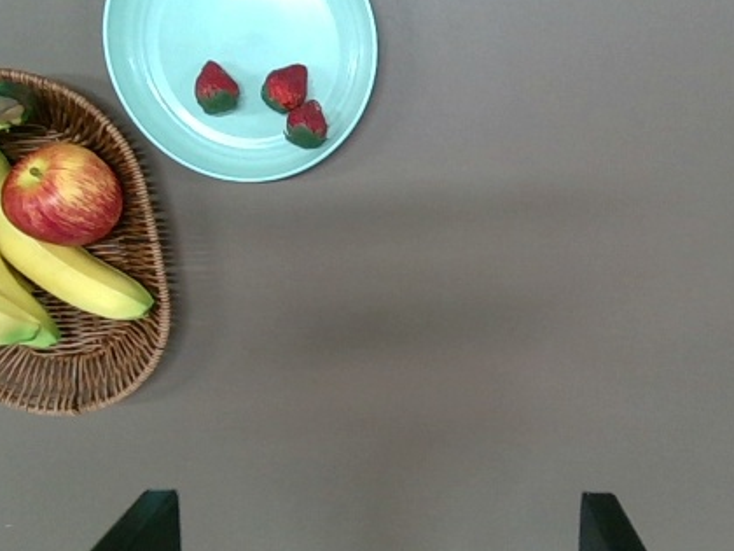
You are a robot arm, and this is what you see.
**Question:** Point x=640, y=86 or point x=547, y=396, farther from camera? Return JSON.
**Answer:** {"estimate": "point x=547, y=396"}

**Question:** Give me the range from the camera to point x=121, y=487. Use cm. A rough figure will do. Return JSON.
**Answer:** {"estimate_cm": 65}

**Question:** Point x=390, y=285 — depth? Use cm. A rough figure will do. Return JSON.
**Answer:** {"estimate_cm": 57}

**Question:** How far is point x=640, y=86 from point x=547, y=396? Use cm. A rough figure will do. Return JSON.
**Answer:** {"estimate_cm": 27}

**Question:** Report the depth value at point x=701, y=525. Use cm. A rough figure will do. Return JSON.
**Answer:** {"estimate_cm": 62}

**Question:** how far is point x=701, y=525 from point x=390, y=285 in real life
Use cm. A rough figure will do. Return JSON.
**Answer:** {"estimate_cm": 38}

